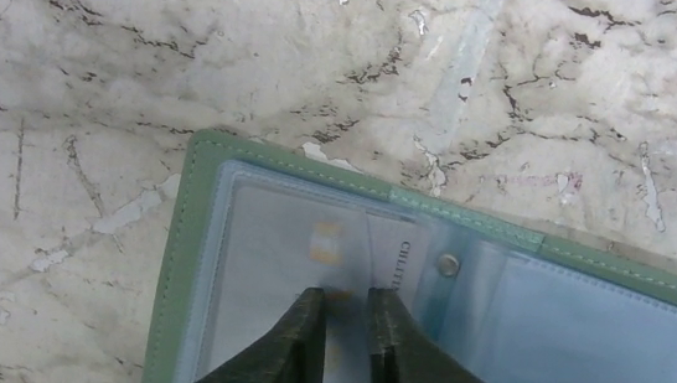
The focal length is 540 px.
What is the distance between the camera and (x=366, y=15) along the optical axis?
146 millimetres

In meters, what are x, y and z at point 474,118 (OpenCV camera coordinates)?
(0.036, -0.019, 0.143)

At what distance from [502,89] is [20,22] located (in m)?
0.142

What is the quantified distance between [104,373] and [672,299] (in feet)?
0.581

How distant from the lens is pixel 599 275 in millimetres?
140

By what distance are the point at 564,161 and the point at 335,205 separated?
6.3 cm

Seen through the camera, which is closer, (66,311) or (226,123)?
(226,123)

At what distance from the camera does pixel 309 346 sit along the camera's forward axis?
0.350 ft

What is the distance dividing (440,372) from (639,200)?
8.6 cm

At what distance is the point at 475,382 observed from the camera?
0.079 metres

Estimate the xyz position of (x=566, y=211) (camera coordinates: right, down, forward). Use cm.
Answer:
(6.1, 0.5, 14.1)

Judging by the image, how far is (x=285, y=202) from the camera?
0.516ft

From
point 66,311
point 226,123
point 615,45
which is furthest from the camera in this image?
point 66,311

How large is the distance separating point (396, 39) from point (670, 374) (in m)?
0.118

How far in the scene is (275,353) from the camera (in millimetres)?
94

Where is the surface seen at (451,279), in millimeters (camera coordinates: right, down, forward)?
(32, 25, 149)

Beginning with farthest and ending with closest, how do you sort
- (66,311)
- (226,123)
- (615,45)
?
(66,311) → (226,123) → (615,45)

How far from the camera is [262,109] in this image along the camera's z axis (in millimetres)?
156

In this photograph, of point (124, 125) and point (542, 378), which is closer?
point (542, 378)

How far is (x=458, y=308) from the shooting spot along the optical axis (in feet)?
0.490

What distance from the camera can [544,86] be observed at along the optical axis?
138mm
